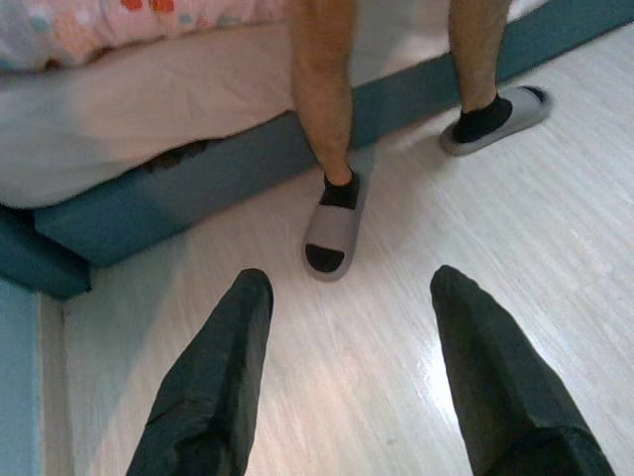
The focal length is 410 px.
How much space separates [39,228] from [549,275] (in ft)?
3.022

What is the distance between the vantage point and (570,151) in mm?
834

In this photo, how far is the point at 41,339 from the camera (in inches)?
30.45

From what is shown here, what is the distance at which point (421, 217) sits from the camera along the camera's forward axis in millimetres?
813

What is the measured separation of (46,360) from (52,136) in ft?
1.388

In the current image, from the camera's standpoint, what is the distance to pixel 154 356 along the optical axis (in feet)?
2.545

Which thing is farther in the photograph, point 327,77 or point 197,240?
point 197,240

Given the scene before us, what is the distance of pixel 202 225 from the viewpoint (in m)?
0.909

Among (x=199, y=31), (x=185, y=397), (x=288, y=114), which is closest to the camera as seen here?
(x=185, y=397)

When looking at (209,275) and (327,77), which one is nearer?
(327,77)

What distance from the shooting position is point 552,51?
94.4cm

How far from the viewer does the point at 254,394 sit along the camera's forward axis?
0.266 ft

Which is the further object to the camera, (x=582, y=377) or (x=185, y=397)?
(x=582, y=377)

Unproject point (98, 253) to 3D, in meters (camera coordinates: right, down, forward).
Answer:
(-0.467, 0.036, 0.846)

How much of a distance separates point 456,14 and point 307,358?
61.8 centimetres

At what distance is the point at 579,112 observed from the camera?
0.885 meters

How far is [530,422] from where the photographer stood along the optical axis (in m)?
0.061

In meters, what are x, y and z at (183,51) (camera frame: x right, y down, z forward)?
(-0.205, -0.275, 0.601)

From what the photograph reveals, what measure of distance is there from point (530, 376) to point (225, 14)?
1.904 feet

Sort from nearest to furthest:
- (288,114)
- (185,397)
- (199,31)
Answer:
(185,397), (199,31), (288,114)

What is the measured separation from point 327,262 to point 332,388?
0.740 ft

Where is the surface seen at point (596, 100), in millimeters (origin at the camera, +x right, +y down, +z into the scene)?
(609, -300, 895)

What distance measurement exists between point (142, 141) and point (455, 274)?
68.6 centimetres
